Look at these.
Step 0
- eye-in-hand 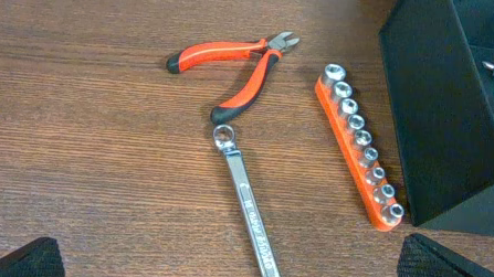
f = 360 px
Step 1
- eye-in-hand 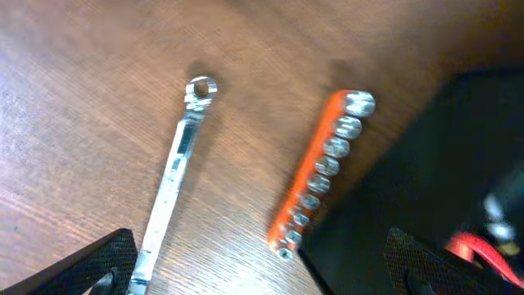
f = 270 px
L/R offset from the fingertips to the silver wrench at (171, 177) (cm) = left 5
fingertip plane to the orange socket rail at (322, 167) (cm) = 8
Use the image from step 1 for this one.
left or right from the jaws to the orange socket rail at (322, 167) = right
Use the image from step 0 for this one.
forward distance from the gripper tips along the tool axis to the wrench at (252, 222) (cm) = 9
